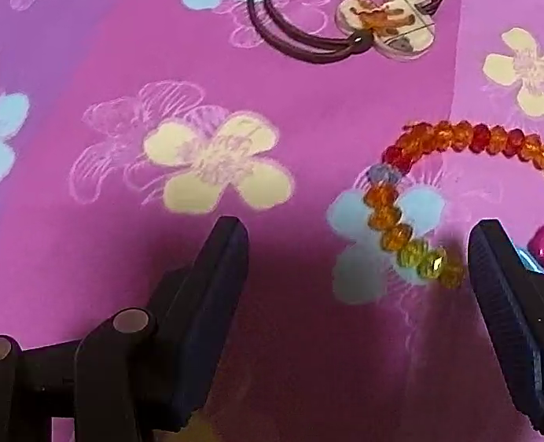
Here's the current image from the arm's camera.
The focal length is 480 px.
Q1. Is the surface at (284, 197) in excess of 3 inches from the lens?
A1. Yes

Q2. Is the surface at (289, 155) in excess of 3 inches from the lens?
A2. Yes

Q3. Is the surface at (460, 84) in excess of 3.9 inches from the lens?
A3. Yes

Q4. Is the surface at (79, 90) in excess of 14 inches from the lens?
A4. No

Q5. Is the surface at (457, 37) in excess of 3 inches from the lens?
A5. Yes

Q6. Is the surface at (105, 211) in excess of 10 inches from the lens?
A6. No

